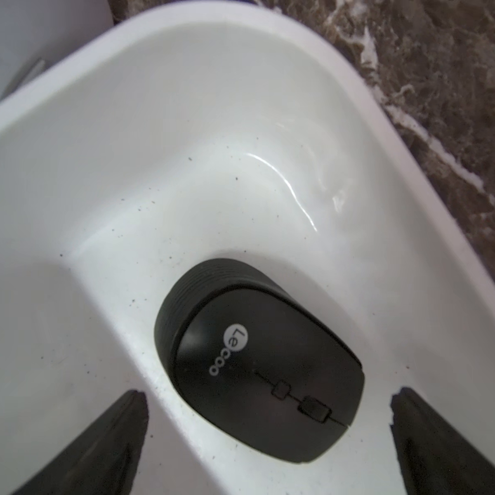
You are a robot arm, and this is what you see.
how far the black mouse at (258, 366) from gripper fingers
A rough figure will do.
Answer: About 2 cm.
